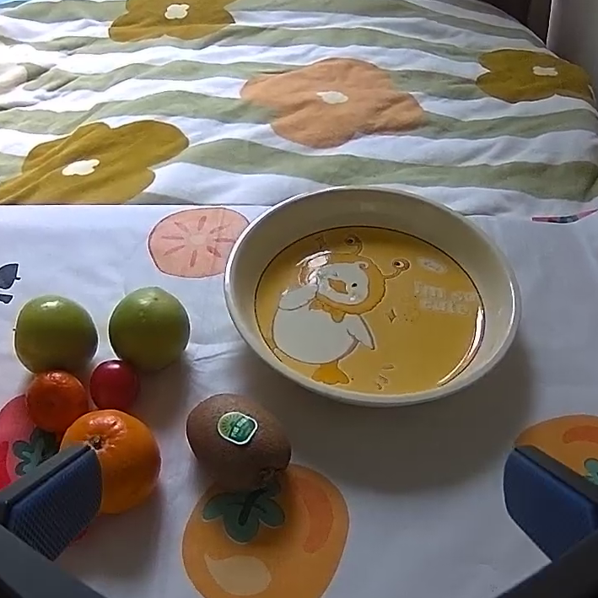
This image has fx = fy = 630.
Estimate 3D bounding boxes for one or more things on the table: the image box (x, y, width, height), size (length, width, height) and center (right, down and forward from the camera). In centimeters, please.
1. brown kiwi: [186, 394, 105, 97], [5.5, 4.8, 3.7], [-3.4, 8.4, 35.0] cm
2. green fruit: [14, 295, 85, 78], [5.3, 3.5, 4.9], [-15.5, 2.9, 38.6] cm
3. green fruit: [109, 287, 81, 85], [4.7, 3.7, 4.4], [-9.4, 2.5, 39.6] cm
4. yellow bowl: [224, 187, 297, 219], [19.5, 17.4, 2.7], [5.5, -0.7, 44.2] cm

